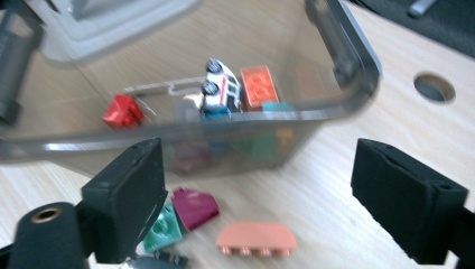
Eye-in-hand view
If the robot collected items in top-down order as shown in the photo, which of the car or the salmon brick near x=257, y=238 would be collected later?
the salmon brick

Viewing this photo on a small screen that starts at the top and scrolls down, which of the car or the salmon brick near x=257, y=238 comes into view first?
the car

